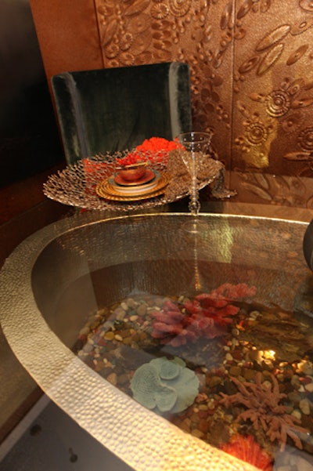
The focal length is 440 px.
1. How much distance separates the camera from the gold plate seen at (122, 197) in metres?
1.27 m
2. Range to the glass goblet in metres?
1.22 m
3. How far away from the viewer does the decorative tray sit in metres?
1.29 m
